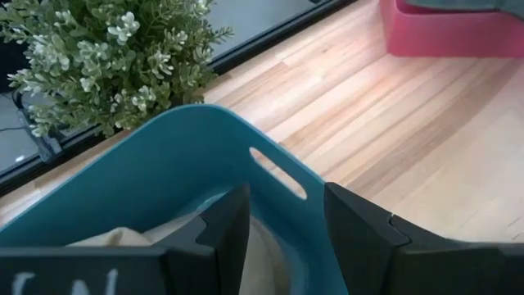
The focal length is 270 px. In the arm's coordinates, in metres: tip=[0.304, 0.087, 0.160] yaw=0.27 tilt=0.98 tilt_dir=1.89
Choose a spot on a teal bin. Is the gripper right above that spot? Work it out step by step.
Teal bin: at (182, 159)
Where the gripper would land: (289, 274)
Error right in the picture ≈ -0.093 m
Error up in the picture ≈ 0.088 m
Picture right, in the arm's axes = (cos(yaw), sin(yaw)) = (cos(0.27), sin(0.27)) = (0.964, 0.267)
Picture up, in the arm's axes = (-sin(yaw), cos(yaw)) = (-0.267, 0.964)
Move = error right × picture right + error up × picture up = -0.093 × (0.964, 0.267) + 0.088 × (-0.267, 0.964) = (-0.113, 0.060) m
New position = tip + move = (0.304, 0.087) + (-0.113, 0.060) = (0.191, 0.147) m
Length of the move = √((-0.113)² + 0.060²) = 0.128 m
Lined up (within 0.02 m)? 0.128 ≥ 0.02, so no
